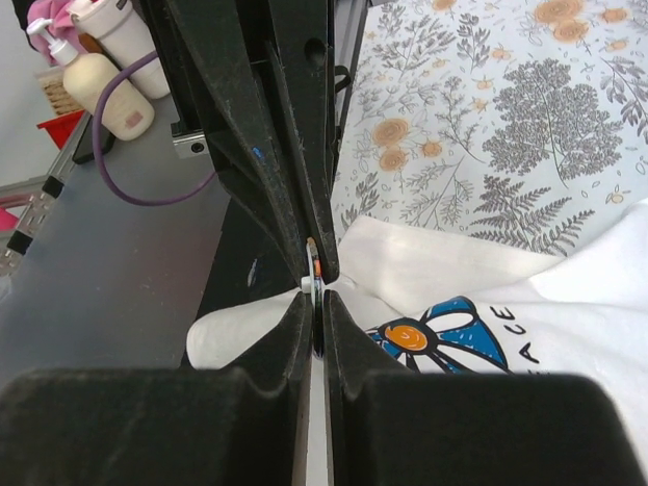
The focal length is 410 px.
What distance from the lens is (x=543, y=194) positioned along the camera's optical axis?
33.0cm

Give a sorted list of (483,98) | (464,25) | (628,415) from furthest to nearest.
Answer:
(464,25) → (483,98) → (628,415)

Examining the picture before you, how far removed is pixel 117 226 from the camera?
55.5cm

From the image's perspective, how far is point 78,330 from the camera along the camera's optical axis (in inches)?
18.66

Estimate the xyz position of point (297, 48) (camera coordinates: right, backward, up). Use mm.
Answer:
(-9, -140, 66)

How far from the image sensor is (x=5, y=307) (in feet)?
1.84

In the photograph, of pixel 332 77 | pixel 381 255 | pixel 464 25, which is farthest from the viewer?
pixel 464 25

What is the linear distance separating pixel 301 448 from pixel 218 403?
1.58 inches

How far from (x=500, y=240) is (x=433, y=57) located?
0.851 ft

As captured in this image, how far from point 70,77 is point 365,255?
1.710 feet

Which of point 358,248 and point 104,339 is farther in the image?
point 104,339

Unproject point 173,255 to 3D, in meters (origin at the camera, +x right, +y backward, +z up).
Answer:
(-0.176, -0.475, -0.015)

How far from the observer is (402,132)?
43.0 centimetres

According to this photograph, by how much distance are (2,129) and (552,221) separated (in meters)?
1.28

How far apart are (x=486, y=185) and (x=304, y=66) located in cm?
26.1

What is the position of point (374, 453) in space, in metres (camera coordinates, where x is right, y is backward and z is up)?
(0.004, -0.032, -0.016)

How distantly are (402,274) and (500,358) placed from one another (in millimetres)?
180

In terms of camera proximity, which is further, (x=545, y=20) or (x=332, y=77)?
(x=545, y=20)

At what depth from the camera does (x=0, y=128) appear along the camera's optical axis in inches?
41.31

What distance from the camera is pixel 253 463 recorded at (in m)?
0.04

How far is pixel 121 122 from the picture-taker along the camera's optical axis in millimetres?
635

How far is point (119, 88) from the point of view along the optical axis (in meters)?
0.61

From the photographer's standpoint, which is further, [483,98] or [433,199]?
[483,98]
